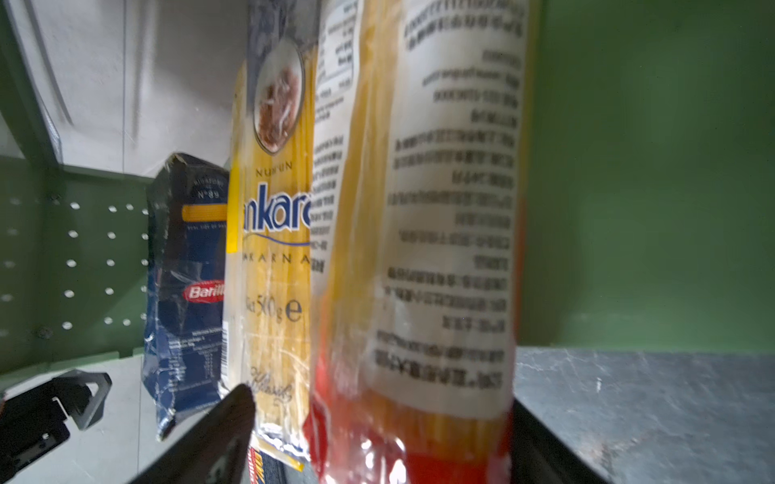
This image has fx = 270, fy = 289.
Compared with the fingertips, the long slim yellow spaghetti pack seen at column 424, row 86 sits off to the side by 15 mm right.
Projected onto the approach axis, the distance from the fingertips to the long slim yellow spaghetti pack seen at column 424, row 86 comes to 16 mm.
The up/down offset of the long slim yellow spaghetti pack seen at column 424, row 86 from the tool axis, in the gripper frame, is 90 mm up.
